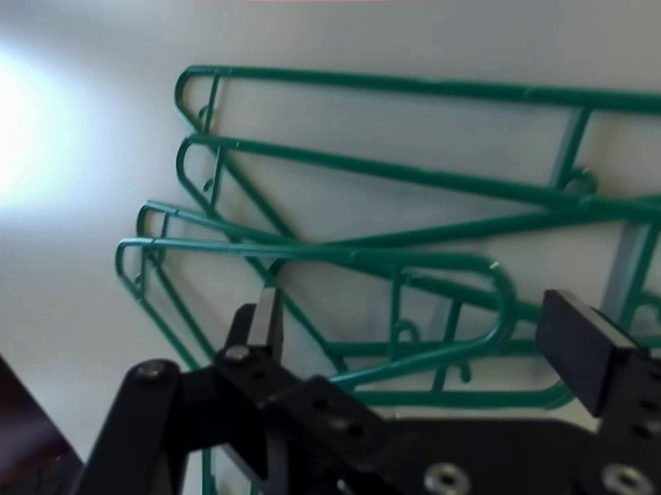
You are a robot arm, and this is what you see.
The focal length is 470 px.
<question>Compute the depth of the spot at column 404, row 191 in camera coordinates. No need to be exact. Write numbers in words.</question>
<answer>Twenty-nine centimetres.</answer>
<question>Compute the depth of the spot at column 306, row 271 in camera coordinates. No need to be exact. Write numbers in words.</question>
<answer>Thirty-three centimetres.</answer>
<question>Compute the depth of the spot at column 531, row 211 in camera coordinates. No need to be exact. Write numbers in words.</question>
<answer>Twenty-four centimetres.</answer>
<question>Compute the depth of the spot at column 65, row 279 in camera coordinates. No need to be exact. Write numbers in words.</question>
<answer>Fifty-nine centimetres.</answer>
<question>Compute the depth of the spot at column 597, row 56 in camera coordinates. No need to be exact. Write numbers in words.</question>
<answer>Twenty-three centimetres.</answer>
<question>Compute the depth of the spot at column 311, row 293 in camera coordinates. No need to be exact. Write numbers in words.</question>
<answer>Thirty-two centimetres.</answer>
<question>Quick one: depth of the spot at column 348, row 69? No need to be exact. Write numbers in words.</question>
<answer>Thirty-two centimetres.</answer>
